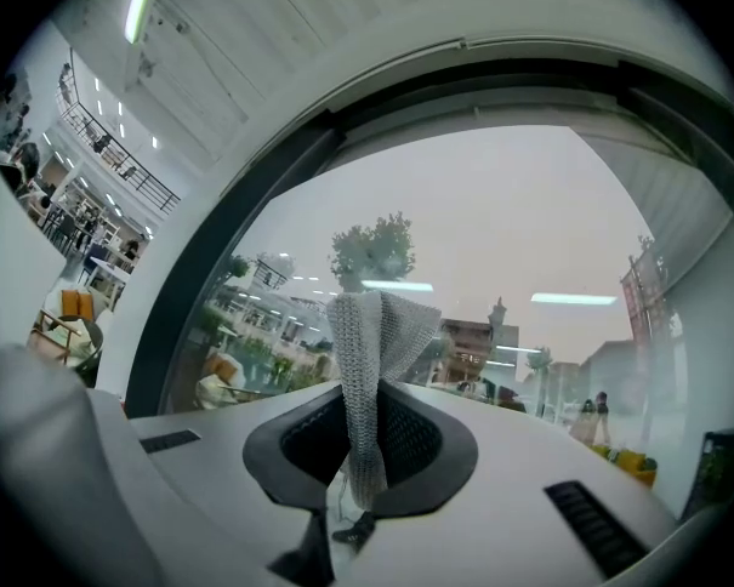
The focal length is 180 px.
Checking: how far is point (237, 199) from my camera right now? I need it in cm. Leave out the unit. 57.7
Which lies at the greater depth: point (329, 129) or point (214, 254)? point (329, 129)
Need depth of point (347, 136) from the camera. I need it in cm. Leave out the unit. 93.3
Does point (221, 203) lie farther from the camera than point (245, 221)? Yes or no? No
Tell me how far into the scene point (268, 204) sits, measured from the camera. I need it in cm. Leave out the unit. 69.0
